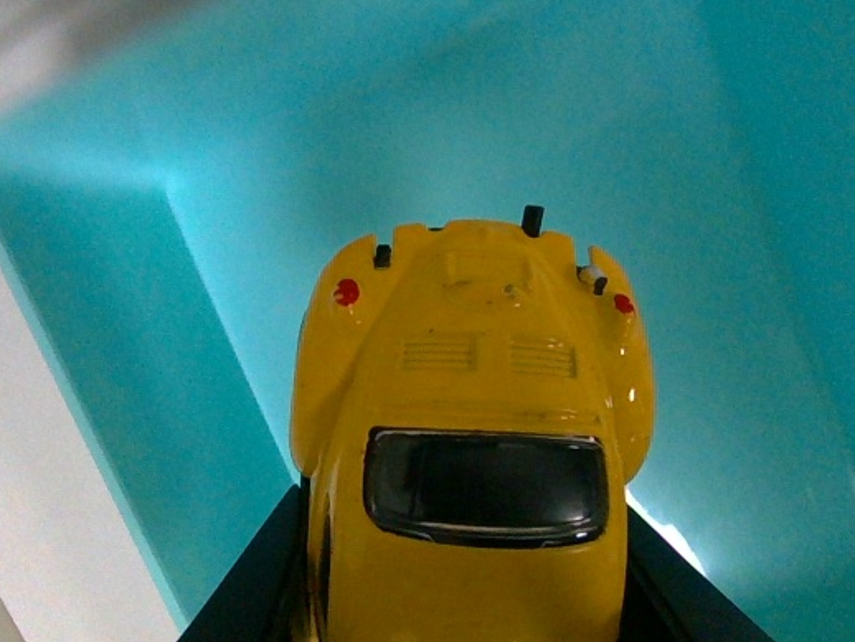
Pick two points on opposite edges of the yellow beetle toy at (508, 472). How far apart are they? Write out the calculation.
Real size ≈ 4.0 cm
Edges: (301, 472), (636, 472)
Apparent size = 636 − 301 = 335 px
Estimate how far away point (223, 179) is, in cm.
27.8
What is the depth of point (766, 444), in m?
0.262
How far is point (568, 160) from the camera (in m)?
0.259
